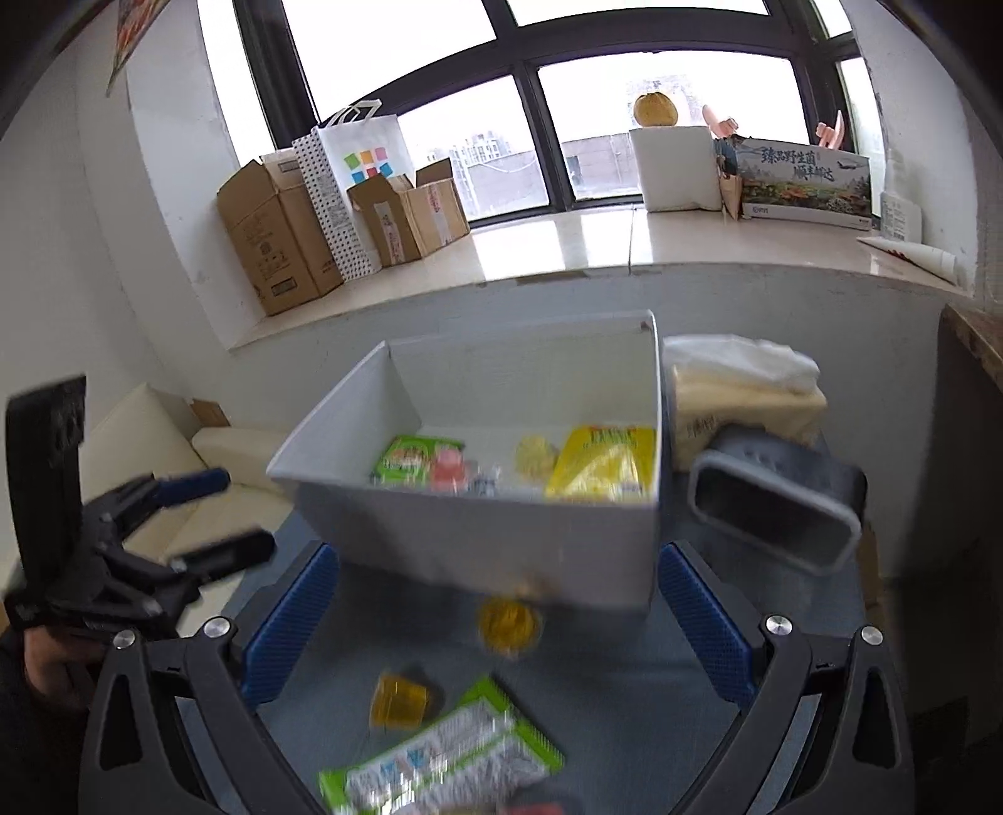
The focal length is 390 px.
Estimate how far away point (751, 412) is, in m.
0.241
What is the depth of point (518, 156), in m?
0.792
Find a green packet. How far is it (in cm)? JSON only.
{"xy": [482, 751], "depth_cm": 16.8}
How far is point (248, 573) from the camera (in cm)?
34.5
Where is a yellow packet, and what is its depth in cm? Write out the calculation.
Pixel: (600, 462)
Edges: (556, 462), (655, 464)
Size in the image = sqrt((655 - 556)**2 + (464 - 462)**2) = 99 px
True size ~ 8.5 cm
Distance = focal length * true size / size in the image = 390 * 8.5 / 99 = 33.5 cm
